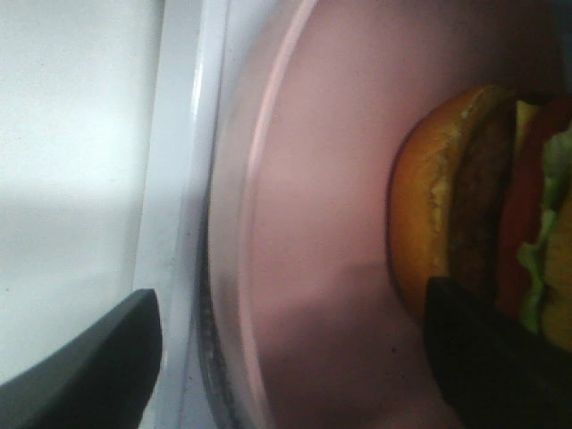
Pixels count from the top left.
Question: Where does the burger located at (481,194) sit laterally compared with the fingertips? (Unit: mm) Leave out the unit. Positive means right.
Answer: +66

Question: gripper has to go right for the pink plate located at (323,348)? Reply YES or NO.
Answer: YES.

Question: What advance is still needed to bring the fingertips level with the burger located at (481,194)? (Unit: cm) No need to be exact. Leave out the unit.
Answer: 4

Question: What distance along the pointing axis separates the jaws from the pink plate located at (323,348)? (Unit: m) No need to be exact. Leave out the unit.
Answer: 0.03

